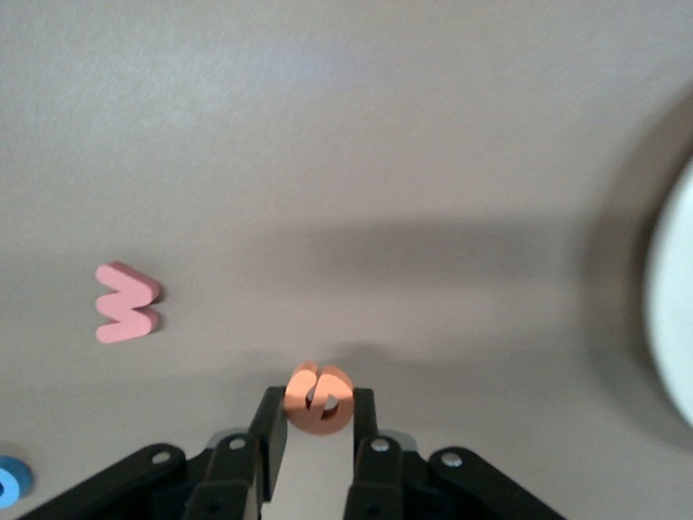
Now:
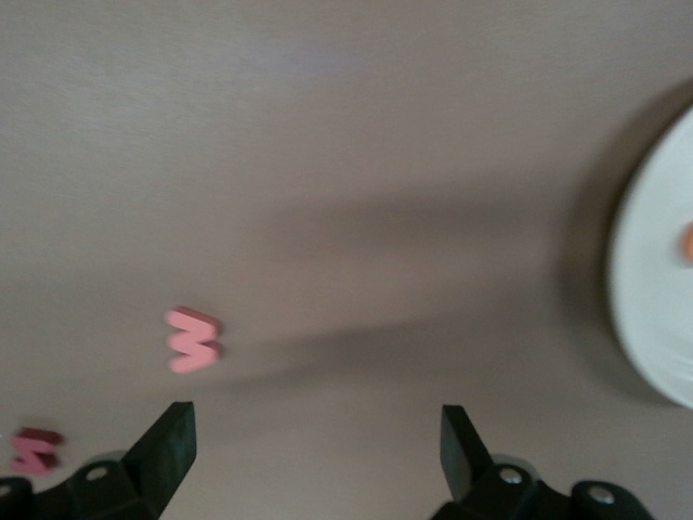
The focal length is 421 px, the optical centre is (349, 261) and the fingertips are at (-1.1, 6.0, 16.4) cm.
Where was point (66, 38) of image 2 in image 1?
out of view
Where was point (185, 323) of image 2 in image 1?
[118, 282]
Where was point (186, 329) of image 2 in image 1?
[119, 290]
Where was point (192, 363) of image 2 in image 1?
[119, 332]
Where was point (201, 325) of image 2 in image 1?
[138, 287]
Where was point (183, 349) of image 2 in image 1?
[111, 313]
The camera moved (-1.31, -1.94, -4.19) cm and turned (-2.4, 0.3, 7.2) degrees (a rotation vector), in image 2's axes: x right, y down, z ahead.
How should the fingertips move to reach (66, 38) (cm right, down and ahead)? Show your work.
Same point in image 1: out of view, so can't triangulate
Depth: about 19.1 cm
Right of the camera: about -13.0 cm
Down from the camera: about -10.3 cm
From the fingertips = (right, down, depth) - fingertips = (-13.0, -10.3, 19.1) - (-1.1, 6.0, 16.4) = (-11.9, -16.3, 2.7) cm
If I closed now, would that point be between the fingertips? no
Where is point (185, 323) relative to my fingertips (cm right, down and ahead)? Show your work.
Same point in image 1: (118, 282)
Lens distortion: small
With the camera's turn undone = (118, 282) rotated by (2.4, -0.3, -7.2) degrees = (119, 293)
Shift in x = 119 - 185 = -66 px
Pixels from centre = 119 - 349 = -230 px
Depth = (focal length * move right - pixels from centre * move ahead) / shift = (421 * (-1.31) - (-230) * (-4.19)) / (-66) = (-551.51 - 963.7) / (-66) = -1515.21 / (-66) = 23.0 cm
Right of the camera = (x - centre x) * depth / focal length = (185 - 349) * 23.0 / 421 = -9.0 cm
Down from the camera = (y - centre y) * depth / focal length = (323 - 261) * 23.0 / 421 = 3.4 cm
From the fingertips = (right, down, depth) - fingertips = (-9.0, 3.4, 23.0) - (-1.1, 6.0, 16.4) = (-7.9, -2.6, 6.6) cm
If I closed now, would that point be between the fingertips? no
